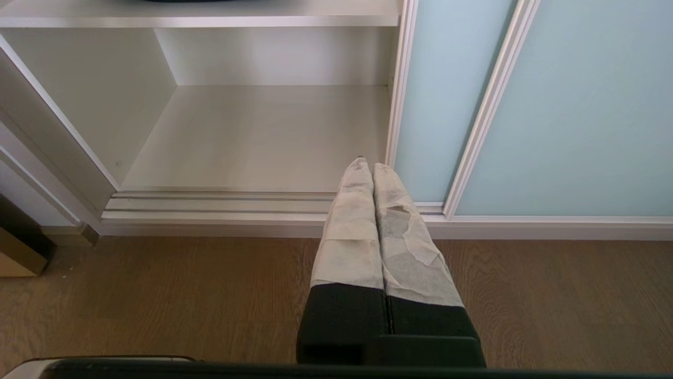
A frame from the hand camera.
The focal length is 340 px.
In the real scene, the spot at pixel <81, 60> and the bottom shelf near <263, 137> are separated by 49.6 centimeters, point to point.
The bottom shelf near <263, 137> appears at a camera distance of 109.9 centimeters.
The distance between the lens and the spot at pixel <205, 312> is 82.7 centimeters.
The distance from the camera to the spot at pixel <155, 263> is 90.7 centimeters.
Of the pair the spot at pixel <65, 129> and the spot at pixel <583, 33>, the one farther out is the spot at pixel <65, 129>.
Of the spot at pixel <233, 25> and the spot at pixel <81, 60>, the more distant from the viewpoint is the spot at pixel <81, 60>.
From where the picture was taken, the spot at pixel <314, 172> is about 101.0 centimeters away.
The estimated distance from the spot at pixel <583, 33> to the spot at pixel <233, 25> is 58.0 centimeters.
